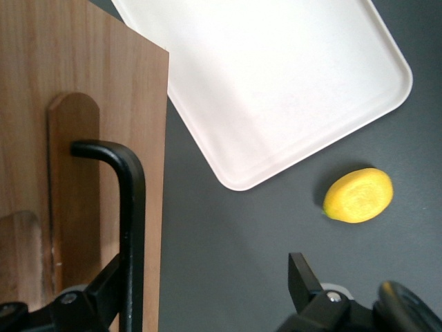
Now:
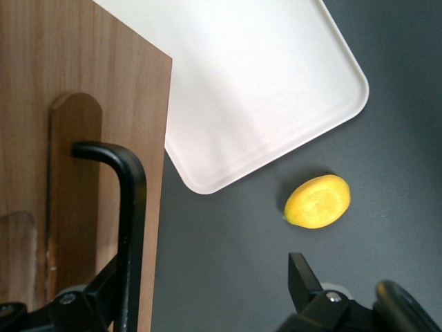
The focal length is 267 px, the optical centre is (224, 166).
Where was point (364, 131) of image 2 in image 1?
[405, 122]
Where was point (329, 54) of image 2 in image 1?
[369, 43]
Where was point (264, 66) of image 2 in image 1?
[300, 57]
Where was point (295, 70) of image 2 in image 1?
[333, 62]
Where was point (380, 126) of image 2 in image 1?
[423, 117]
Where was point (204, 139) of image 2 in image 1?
[237, 135]
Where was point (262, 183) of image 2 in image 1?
[298, 178]
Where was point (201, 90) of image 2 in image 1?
[234, 84]
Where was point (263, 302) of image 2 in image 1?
hidden
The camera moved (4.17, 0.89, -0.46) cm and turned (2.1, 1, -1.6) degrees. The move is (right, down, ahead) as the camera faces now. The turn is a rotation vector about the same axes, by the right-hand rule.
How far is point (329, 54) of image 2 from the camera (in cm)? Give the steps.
Match in image 1: (369, 43)
Lens distortion: small
Corrected for the turn = (369, 43) rotated by (-2.1, -1, 1.6) degrees = (364, 60)
Shift in x = 364 - 329 = 35 px
Pixels from centre = 364 - 224 = 140 px
Depth = (focal length * move right - pixels from centre * move ahead) / shift = (267 * 4.17 - 140 * (-0.46)) / 35 = (1113.39 - (-64.4)) / 35 = 1177.79 / 35 = 33.7 cm
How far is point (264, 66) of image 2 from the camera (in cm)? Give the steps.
Match in image 1: (300, 57)
Lens distortion: small
Corrected for the turn = (300, 57) rotated by (-2.1, -1, 1.6) degrees = (297, 71)
Shift in x = 297 - 264 = 33 px
Pixels from centre = 297 - 224 = 73 px
Depth = (focal length * move right - pixels from centre * move ahead) / shift = (267 * 4.17 - 73 * (-0.46)) / 33 = (1113.39 - (-33.58)) / 33 = 1146.97 / 33 = 34.8 cm
